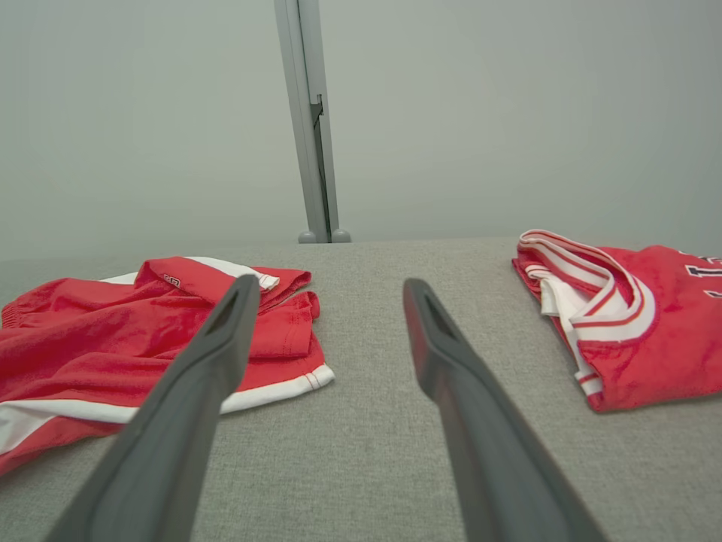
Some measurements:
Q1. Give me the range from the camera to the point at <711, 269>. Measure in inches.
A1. 13.1 in.

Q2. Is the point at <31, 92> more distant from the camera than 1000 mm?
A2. No.

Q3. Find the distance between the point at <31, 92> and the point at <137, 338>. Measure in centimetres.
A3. 71.2 cm.

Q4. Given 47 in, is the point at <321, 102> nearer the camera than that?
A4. Yes.

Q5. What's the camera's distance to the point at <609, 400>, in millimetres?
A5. 231 mm.

